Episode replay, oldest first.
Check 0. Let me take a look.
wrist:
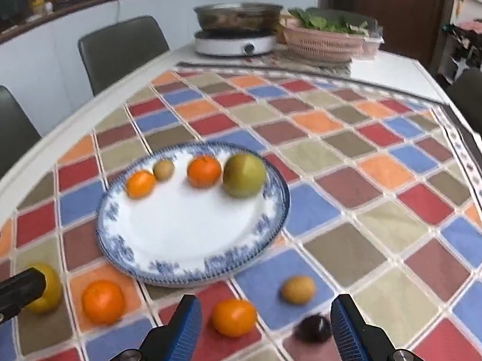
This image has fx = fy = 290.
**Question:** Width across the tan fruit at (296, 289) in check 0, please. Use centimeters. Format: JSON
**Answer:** {"value_cm": 3.0}

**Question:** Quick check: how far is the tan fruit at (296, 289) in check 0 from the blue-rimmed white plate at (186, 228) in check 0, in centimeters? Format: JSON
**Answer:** {"value_cm": 13.2}

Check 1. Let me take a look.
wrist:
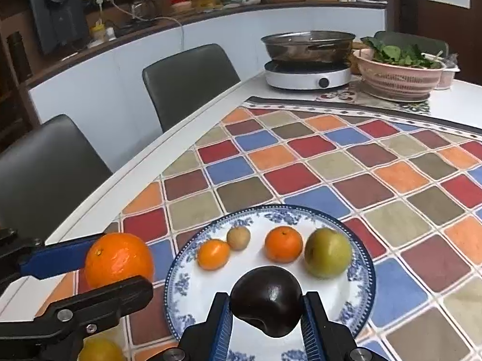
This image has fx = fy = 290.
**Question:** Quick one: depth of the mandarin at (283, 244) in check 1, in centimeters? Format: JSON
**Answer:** {"value_cm": 29.9}

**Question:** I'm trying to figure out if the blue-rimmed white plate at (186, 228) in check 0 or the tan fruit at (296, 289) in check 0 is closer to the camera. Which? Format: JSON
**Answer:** {"value": "tan fruit"}

